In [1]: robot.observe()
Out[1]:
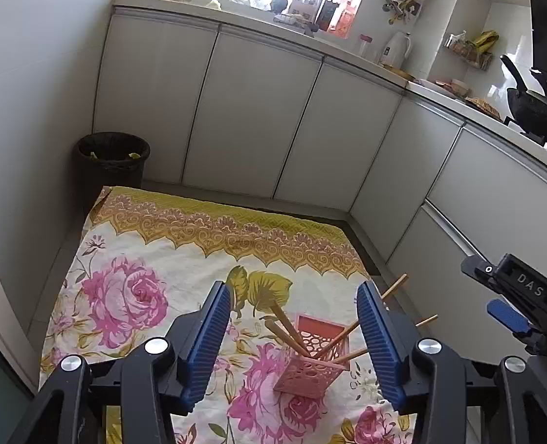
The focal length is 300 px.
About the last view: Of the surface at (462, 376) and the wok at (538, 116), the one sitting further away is the wok at (538, 116).
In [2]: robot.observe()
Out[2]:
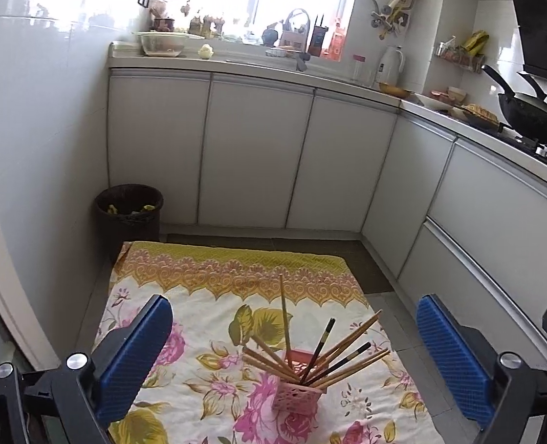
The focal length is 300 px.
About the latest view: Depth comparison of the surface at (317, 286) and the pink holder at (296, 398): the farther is the surface at (317, 286).
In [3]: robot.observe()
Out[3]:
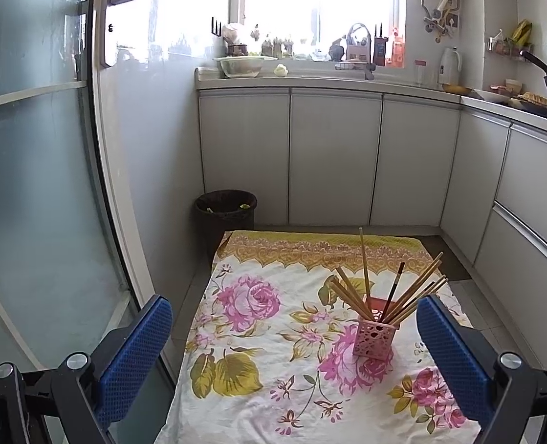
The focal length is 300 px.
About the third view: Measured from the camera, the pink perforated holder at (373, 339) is 50 centimeters away.
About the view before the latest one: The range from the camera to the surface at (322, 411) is 45 centimeters.
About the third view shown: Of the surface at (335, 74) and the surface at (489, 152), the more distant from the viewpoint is the surface at (335, 74).
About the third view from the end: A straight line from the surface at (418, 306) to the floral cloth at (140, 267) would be 91 centimeters long.
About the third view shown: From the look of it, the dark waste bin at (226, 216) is 112 centimeters from the camera.
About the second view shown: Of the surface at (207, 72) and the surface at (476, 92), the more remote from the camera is the surface at (476, 92).
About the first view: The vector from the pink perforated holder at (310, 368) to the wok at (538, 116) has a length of 105 centimeters.
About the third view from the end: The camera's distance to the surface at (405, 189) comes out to 110 centimeters.
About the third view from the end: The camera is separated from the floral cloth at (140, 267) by 48 centimeters.
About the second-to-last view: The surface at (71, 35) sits 53 centimeters from the camera.
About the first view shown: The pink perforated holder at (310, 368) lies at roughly 34 centimeters from the camera.
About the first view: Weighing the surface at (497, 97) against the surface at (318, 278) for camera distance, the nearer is the surface at (318, 278).
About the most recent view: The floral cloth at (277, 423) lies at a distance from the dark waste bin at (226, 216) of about 81 centimeters.
